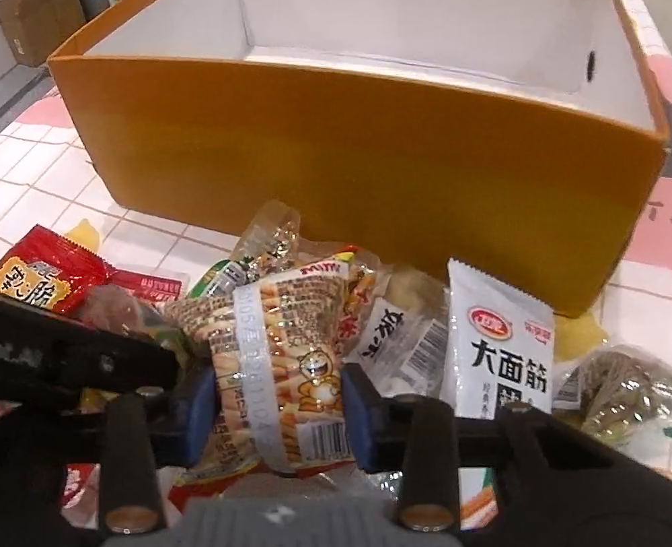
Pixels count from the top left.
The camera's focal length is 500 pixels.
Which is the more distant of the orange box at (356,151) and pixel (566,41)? Pixel (566,41)
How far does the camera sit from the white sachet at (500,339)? 199 mm
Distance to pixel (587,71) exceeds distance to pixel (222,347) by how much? 172 mm
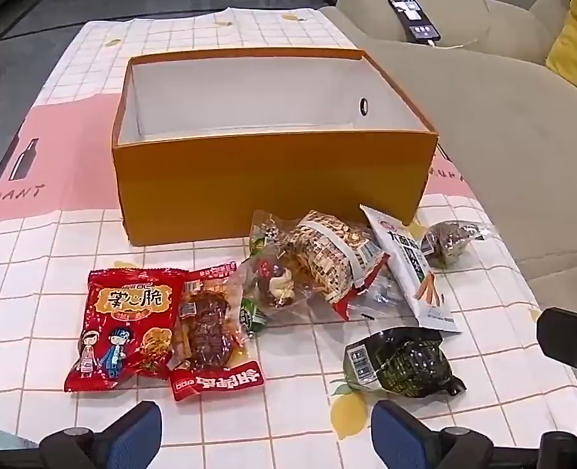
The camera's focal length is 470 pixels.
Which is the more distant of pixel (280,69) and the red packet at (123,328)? Pixel (280,69)
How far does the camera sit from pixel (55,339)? 352 mm
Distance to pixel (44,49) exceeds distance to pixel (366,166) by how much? 1549 mm
